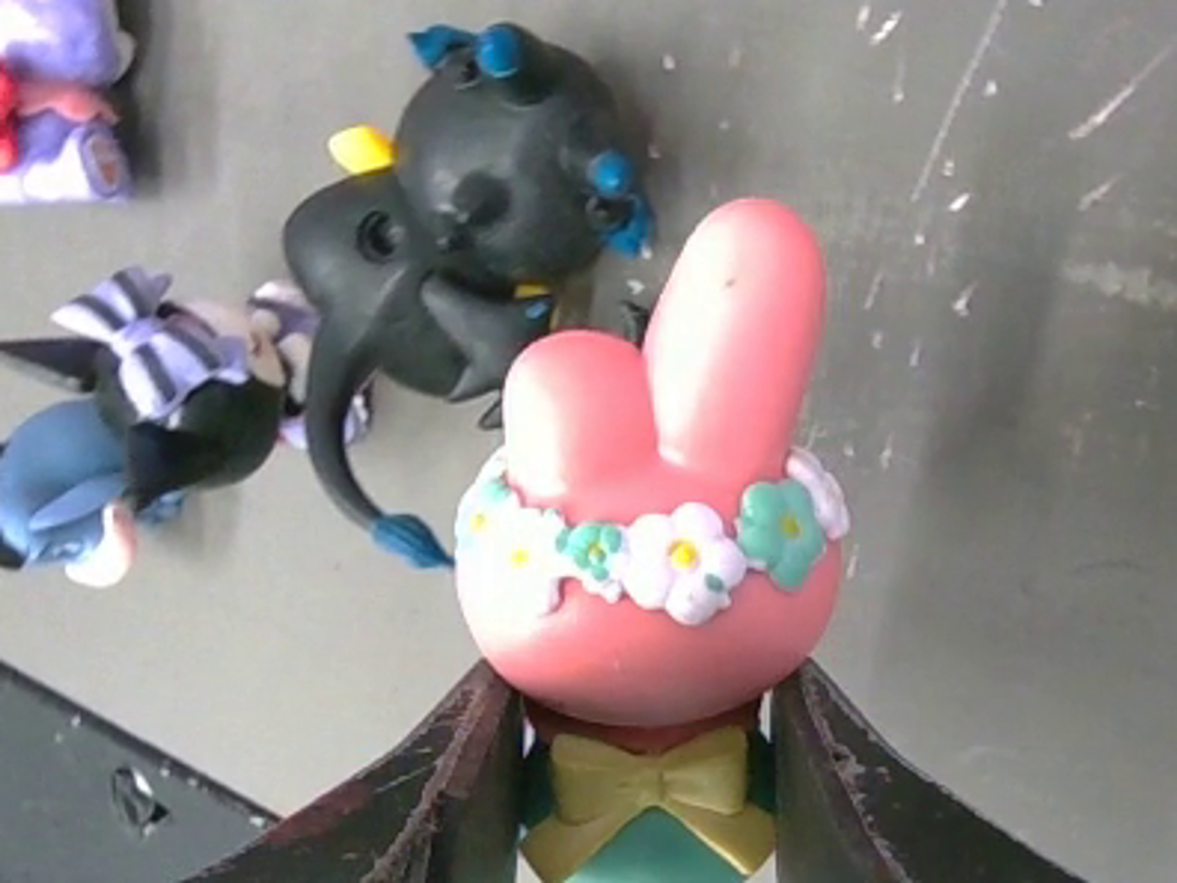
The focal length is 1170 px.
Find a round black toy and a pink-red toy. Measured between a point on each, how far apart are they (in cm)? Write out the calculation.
Round black toy: pixel (435, 257), depth ≈ 18.1 cm
Pink-red toy: pixel (655, 530), depth ≈ 11.6 cm
Offset in the image plane ≈ 5.5 cm
Depth offset = 18.1 − 11.6 = 6.5 cm
Total distance = √(offset in the image plane² + depth offset²) = √(5.5² + 6.5²) = 8.5 cm
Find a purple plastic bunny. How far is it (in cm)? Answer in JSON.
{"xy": [34, 120], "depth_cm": 23.8}
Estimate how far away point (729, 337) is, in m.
0.116
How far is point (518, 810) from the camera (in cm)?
13.2
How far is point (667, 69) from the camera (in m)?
0.188
